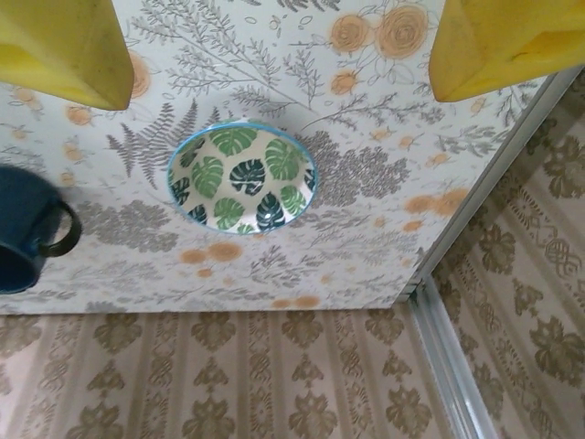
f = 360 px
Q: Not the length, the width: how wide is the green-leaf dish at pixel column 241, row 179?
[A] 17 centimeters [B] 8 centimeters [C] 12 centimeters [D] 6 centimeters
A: [C] 12 centimeters
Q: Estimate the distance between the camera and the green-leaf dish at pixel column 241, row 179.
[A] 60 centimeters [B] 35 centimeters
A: [B] 35 centimeters
